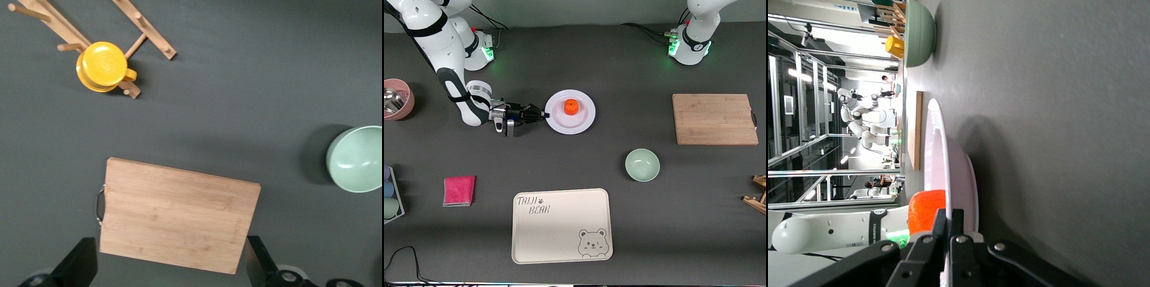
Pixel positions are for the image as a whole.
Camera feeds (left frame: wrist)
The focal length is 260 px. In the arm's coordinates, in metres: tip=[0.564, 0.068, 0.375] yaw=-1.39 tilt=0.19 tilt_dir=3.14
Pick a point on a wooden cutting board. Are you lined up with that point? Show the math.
Wooden cutting board: pixel (176, 216)
Spot straight below the gripper: (189, 136)
Error right in the image ≈ -0.031 m
Error up in the image ≈ -0.180 m
Image right, in the arm's axes = (cos(yaw), sin(yaw)) = (cos(-1.39), sin(-1.39)) = (0.180, -0.984)
Image up, in the arm's axes = (-sin(yaw), cos(yaw)) = (0.984, 0.180)
Move = error right × image right + error up × image up = -0.031 × (0.180, -0.984) + (-0.180) × (0.984, 0.180) = (-0.183, -0.002) m
Goal = tip + move = (0.564, 0.068) + (-0.183, -0.002) = (0.381, 0.066) m
Distance to move = √((-0.183)² + (-0.002)²) = 0.183 m
Lined up (within 0.02 m)? 0.183 ≥ 0.02, so no
